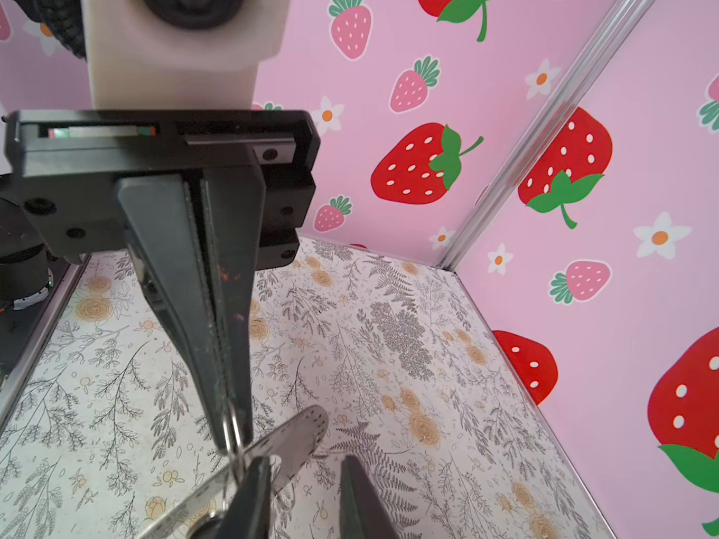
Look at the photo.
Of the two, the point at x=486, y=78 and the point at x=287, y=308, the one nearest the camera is the point at x=287, y=308.
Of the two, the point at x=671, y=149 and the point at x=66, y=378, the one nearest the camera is the point at x=66, y=378.
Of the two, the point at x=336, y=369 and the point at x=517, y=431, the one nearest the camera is the point at x=336, y=369.
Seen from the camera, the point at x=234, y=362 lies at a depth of 10 centimeters.
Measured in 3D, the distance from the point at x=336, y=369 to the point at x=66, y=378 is 32 centimeters.
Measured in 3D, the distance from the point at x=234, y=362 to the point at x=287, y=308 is 45 centimeters.
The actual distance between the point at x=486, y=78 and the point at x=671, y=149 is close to 29 centimeters.
